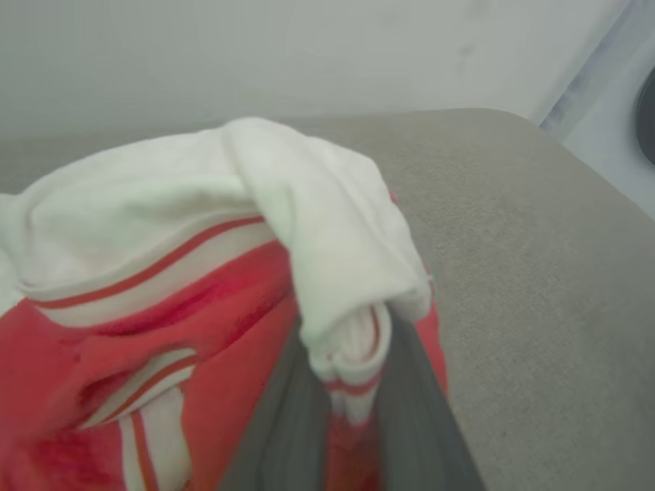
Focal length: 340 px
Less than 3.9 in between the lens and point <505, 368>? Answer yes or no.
no

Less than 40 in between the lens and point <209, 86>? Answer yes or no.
yes

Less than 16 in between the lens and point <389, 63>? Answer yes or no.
no

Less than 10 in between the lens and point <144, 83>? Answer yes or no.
no

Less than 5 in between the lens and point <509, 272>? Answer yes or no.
no

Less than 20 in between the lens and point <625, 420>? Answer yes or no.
yes

